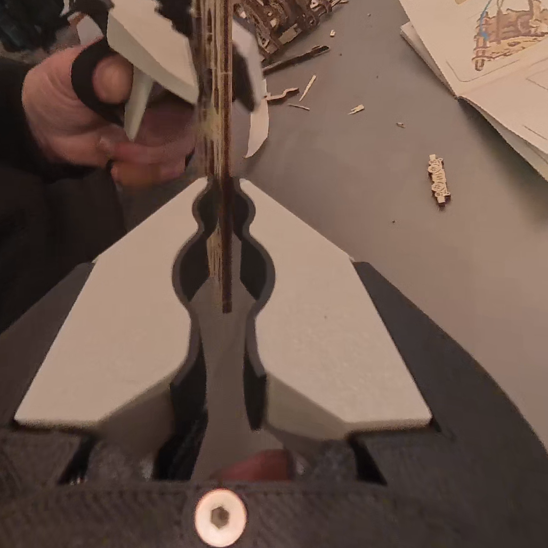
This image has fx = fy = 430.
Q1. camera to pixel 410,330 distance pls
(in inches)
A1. 3

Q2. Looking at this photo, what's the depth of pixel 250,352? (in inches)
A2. 3

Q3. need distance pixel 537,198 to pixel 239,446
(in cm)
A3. 17

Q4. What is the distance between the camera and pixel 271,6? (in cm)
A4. 34

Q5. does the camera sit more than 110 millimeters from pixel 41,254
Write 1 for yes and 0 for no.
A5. 1

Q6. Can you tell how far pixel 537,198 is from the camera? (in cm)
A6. 20

